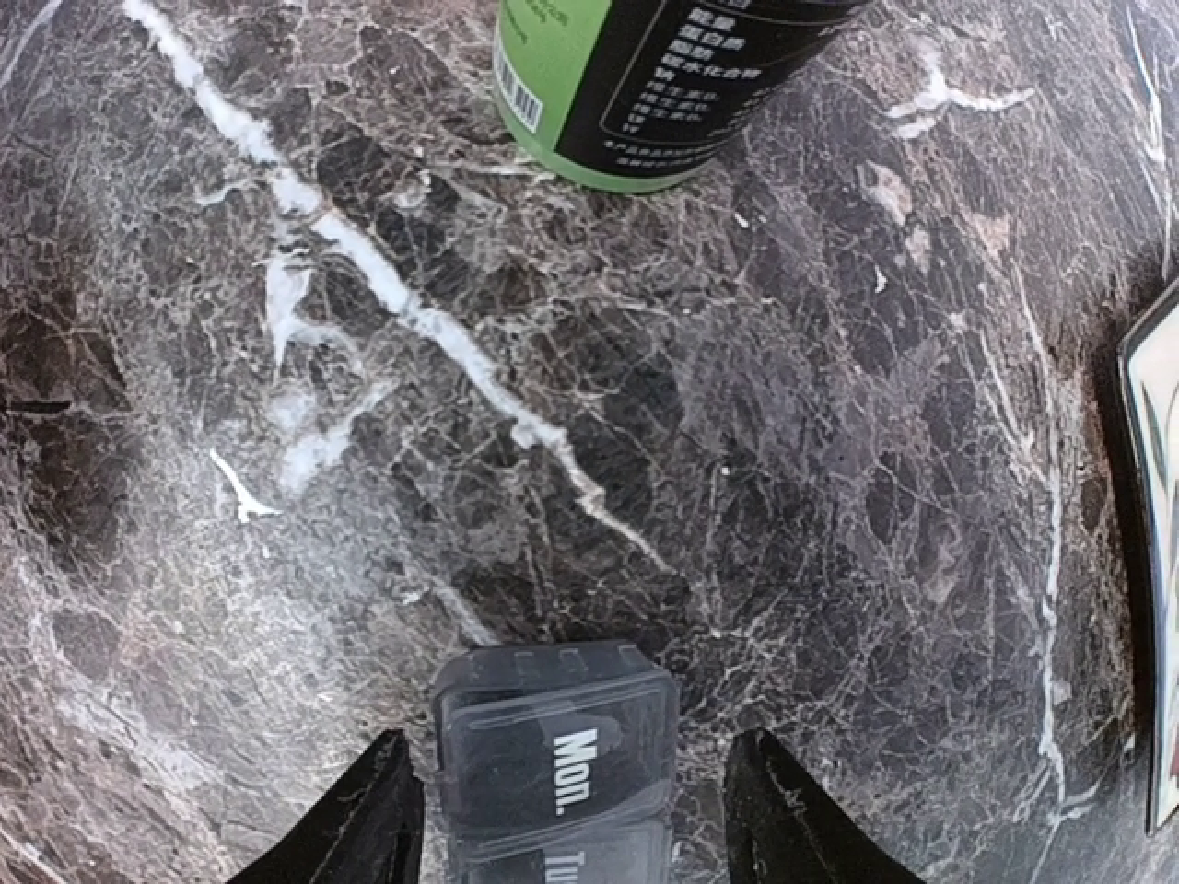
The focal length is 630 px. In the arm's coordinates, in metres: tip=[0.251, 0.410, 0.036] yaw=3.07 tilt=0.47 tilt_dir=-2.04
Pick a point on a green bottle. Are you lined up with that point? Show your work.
Green bottle: at (623, 93)
Where the gripper would land: (574, 763)
Offset right in the image ≈ 0.004 m
Offset up in the image ≈ 0.100 m
Image right, in the arm's axes = (cos(yaw), sin(yaw)) = (cos(3.07), sin(3.07)) = (-0.997, 0.072)
Image up, in the arm's axes = (-sin(yaw), cos(yaw)) = (-0.072, -0.997)
Move = offset right * image right + offset up * image up = 0.004 * (-0.997, 0.072) + 0.100 * (-0.072, -0.997) = (-0.011, -0.099) m
New position = tip + move = (0.251, 0.410) + (-0.011, -0.099) = (0.240, 0.311) m
Distance to move = sqrt((-0.011)^2 + (-0.099)^2) = 0.100 m
Lined up (within 0.02 m)? 0.100 >= 0.02, so no
